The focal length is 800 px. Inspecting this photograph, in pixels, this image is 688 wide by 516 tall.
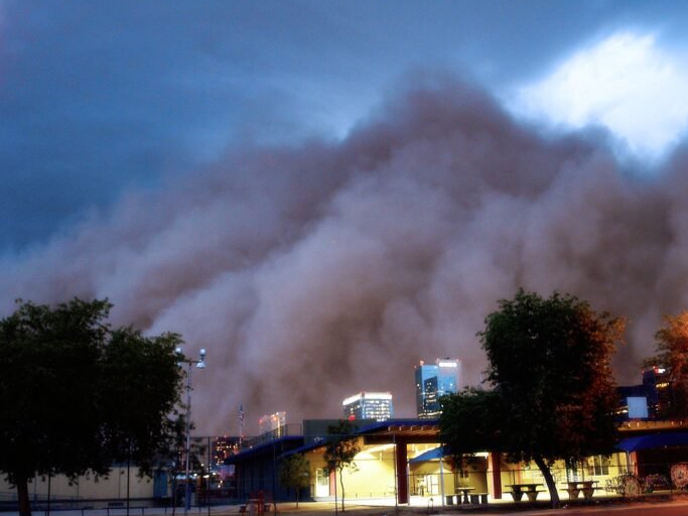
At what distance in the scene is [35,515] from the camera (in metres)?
58.9

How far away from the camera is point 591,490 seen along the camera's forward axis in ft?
156

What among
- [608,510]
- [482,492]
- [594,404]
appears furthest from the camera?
[482,492]

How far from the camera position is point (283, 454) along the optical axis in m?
70.3

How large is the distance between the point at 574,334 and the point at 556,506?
9464 millimetres

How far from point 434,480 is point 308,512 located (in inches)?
989

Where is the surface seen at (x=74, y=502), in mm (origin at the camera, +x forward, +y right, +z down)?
(65825, -21698, 19722)

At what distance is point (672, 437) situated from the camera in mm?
54386

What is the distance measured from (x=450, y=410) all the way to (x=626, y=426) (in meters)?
18.2

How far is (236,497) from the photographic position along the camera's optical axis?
75.5 m

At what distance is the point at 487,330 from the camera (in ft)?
155

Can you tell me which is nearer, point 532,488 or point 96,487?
point 532,488

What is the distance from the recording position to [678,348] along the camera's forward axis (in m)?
46.9

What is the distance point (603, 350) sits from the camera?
147ft

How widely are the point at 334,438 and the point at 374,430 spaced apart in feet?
19.3

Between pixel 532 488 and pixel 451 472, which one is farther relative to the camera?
pixel 451 472

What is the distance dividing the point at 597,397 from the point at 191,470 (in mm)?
26923

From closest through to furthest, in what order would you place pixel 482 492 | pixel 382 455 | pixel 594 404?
pixel 594 404
pixel 482 492
pixel 382 455

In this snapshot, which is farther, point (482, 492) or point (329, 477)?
point (329, 477)

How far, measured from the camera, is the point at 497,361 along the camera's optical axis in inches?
1835

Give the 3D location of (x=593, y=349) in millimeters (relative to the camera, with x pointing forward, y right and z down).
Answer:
(44708, 14192, 5193)

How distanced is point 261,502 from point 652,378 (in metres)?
28.4

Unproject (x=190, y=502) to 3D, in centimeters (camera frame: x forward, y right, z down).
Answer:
(6303, -1187, 1904)
